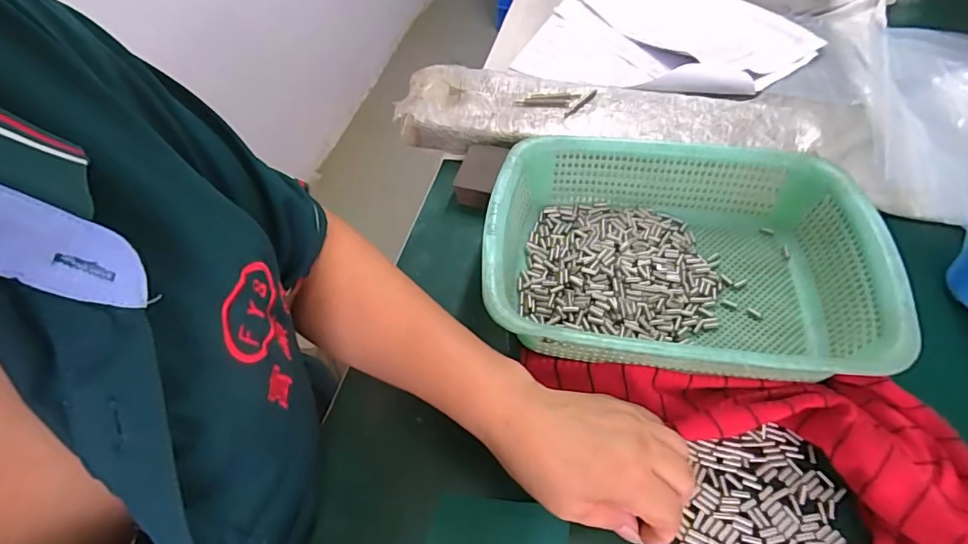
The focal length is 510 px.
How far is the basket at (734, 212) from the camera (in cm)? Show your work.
Edge pixels: (483, 247), (909, 280)
Physical size ≈ 35.6 cm
Size in pixels = √((909 - 483)² + (280 - 247)²) = 427 px
Depth = focal length × physical size / size in pixels = 510 × 35.6 / 427 = 42.5 cm
